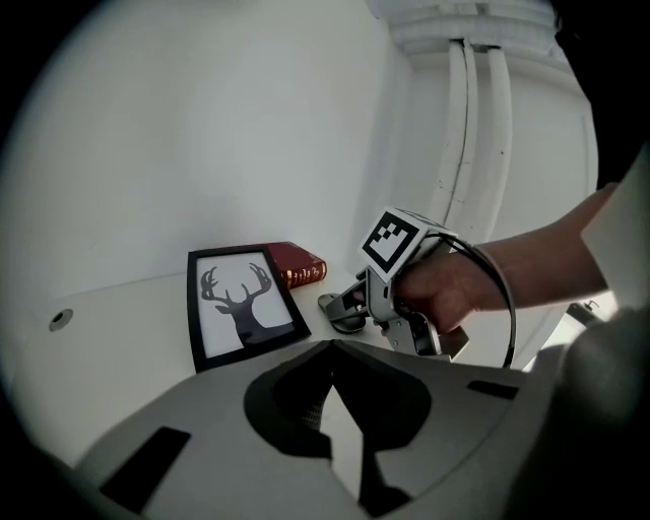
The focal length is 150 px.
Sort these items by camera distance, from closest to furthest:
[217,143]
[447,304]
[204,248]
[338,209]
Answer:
[447,304] → [217,143] → [204,248] → [338,209]

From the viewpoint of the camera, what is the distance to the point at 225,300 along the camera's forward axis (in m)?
0.195

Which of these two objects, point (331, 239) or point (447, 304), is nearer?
point (447, 304)

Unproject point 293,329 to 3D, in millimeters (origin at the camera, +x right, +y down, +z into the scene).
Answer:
(-46, 96, 203)

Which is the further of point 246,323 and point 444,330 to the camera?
point 246,323

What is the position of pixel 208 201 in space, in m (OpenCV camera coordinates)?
(-0.258, -0.133, 0.276)

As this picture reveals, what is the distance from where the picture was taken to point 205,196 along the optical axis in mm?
267

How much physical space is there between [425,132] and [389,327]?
100.3 centimetres

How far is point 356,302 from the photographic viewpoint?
0.625 feet

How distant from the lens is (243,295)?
21.3 centimetres

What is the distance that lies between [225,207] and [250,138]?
17.1cm

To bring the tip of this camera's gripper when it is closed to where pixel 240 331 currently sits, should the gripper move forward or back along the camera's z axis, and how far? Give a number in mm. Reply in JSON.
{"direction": "forward", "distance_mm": 63}

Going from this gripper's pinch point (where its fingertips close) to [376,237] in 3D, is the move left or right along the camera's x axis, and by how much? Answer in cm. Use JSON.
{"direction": "right", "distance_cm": 4.6}

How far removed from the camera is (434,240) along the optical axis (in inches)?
5.08

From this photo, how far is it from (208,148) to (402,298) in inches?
16.81

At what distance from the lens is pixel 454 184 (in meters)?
0.441

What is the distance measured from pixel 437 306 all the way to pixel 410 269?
43mm

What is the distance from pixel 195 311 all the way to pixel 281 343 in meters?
0.124

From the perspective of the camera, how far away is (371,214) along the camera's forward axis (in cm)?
72.2

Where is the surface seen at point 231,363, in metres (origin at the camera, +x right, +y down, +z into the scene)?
(-0.109, 0.117, 0.141)

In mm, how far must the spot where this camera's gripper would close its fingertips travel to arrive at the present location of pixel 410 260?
91

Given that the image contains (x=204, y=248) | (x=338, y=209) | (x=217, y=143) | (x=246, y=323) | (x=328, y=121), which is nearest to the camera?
(x=246, y=323)

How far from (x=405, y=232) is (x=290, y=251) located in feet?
1.015

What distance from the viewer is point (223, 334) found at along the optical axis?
6.32 inches

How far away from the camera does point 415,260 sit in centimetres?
13.5

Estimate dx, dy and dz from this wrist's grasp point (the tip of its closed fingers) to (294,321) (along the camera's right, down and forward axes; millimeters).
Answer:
(-55, 34, 103)
